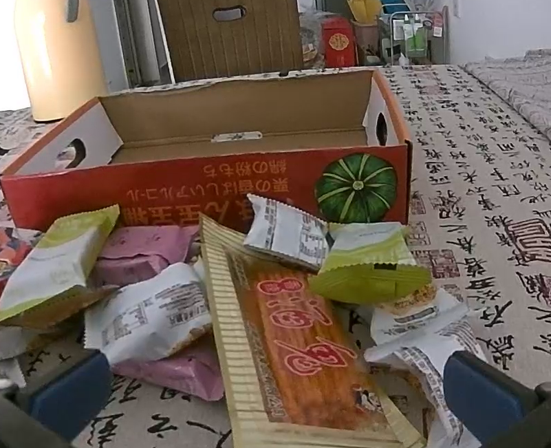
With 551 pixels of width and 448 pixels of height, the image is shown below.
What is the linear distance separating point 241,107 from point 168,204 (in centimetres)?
22.8

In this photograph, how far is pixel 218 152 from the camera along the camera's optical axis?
0.554 metres

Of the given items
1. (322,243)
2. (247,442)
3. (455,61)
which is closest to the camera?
(247,442)

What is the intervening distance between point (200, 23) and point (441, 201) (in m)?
1.106

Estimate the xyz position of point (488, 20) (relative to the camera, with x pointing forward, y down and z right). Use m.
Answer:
(1.528, -0.688, 0.714)

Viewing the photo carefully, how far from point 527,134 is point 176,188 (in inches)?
15.40

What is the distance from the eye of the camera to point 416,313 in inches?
10.26

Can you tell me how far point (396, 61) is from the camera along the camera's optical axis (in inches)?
85.05

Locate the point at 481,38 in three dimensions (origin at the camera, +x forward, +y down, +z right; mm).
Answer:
(1622, -658, 722)

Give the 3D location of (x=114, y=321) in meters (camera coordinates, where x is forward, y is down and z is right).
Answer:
(0.251, 0.049, -0.082)

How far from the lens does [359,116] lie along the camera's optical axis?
0.554 meters

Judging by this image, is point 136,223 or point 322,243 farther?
point 136,223

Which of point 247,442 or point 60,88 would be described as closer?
point 247,442

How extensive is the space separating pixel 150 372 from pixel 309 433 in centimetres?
10.5

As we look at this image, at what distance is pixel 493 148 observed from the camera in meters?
0.495

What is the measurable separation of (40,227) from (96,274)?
10.3 centimetres

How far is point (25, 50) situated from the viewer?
28.50 inches

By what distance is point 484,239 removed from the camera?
35.2 cm

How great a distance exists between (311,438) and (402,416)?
5.9 cm

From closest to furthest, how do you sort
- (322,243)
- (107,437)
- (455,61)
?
(107,437), (322,243), (455,61)

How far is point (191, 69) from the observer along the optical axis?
134.9 centimetres

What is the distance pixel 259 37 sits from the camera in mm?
1357
